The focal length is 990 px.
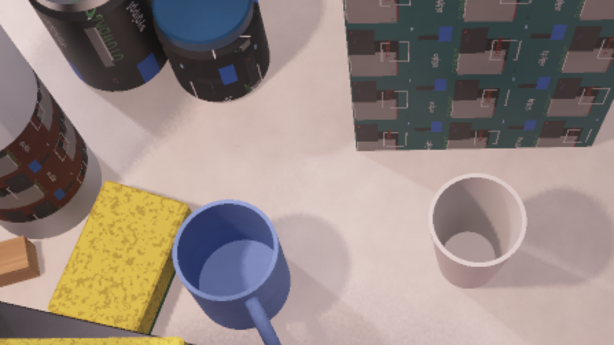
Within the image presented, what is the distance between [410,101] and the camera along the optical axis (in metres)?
0.707

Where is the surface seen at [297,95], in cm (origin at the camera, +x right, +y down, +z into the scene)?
(-0.8, -6.3, 81.8)

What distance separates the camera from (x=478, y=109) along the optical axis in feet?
2.355

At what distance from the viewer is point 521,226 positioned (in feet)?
2.184

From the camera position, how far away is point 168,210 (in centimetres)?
75.0

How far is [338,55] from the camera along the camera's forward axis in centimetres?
82.9

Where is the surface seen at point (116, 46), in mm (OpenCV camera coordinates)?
(-142, -95, 761)

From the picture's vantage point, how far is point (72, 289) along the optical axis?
734 mm

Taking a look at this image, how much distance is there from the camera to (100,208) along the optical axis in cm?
75.5

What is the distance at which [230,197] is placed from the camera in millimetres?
790

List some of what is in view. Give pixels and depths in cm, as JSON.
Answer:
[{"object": "cup", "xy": [475, 227], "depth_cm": 75.0}]
